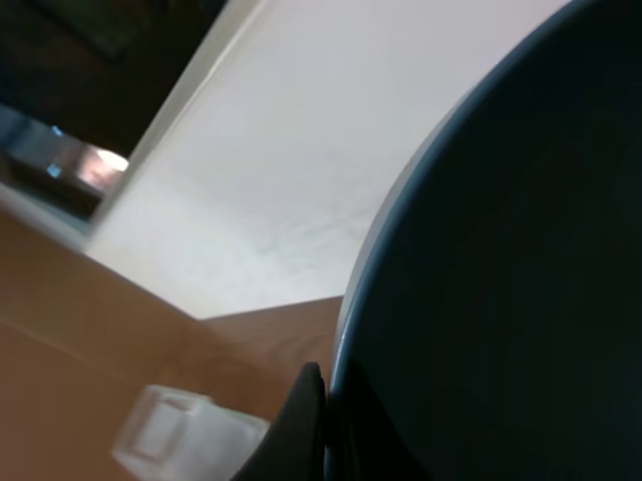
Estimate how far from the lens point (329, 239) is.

The camera sees point (329, 239) at a depth of 578 millimeters.

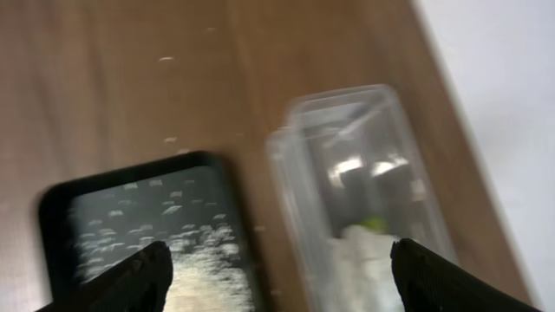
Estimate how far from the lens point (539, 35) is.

The camera sees point (539, 35) at a depth of 359 millimeters.

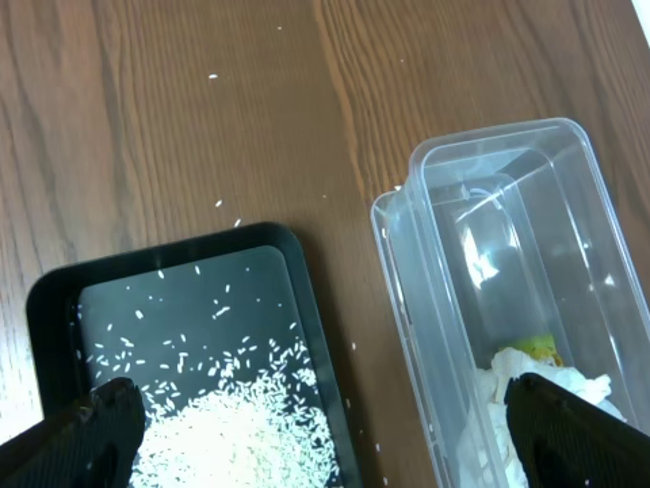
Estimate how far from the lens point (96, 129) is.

The camera sees point (96, 129) at a depth of 349 millimeters.

